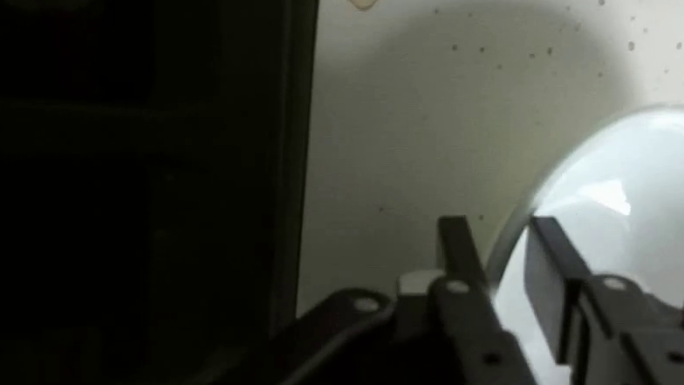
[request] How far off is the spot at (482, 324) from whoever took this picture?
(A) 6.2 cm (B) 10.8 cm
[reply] B
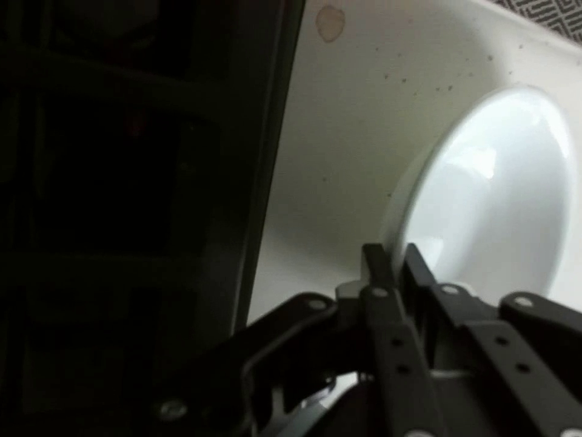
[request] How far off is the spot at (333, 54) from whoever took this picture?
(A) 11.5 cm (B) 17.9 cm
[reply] B
